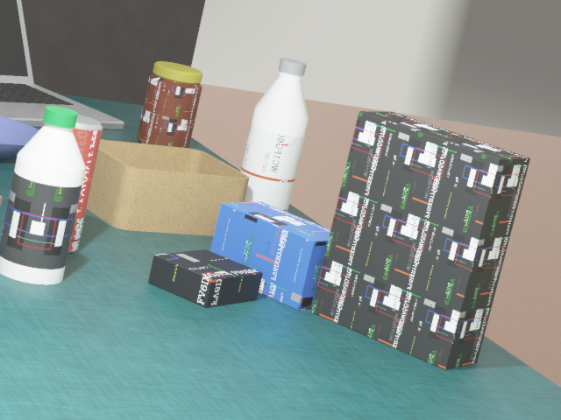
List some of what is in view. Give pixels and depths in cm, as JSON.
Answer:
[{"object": "bottle", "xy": [276, 138], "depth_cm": 198.0}]

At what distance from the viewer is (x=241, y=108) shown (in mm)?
6761

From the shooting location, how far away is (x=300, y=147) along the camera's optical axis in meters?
2.001

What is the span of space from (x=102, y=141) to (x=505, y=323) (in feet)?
8.572

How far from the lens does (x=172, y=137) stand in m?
2.338

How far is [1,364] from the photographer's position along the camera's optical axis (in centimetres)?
138.5

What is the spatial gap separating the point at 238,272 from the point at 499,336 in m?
2.681

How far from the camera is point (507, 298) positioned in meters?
4.713

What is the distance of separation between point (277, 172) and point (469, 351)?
16.07 inches

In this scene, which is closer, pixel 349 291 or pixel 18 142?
pixel 349 291

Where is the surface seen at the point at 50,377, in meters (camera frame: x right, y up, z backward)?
(-0.181, -0.132, -1.380)

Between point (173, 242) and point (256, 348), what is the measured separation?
13.07 inches

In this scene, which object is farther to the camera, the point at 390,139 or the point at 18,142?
the point at 18,142

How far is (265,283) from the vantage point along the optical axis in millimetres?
1756

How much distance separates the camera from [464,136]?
66.18 inches

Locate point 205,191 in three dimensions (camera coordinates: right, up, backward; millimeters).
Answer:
(-82, 21, -1929)

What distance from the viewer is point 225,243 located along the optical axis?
1787mm

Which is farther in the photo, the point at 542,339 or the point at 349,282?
the point at 542,339
